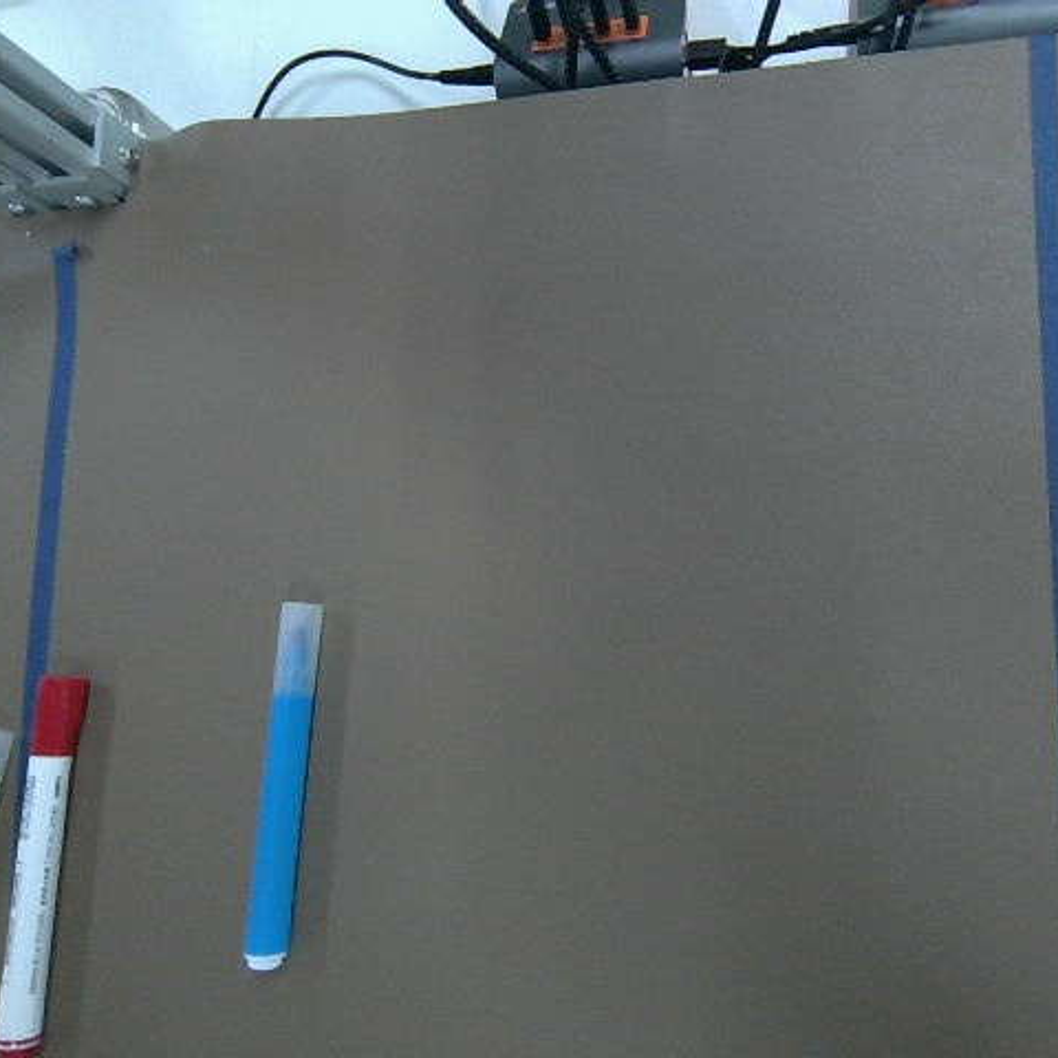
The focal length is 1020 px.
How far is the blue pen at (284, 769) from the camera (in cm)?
36.5
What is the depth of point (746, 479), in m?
0.37
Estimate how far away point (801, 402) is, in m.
0.37
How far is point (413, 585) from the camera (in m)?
0.39
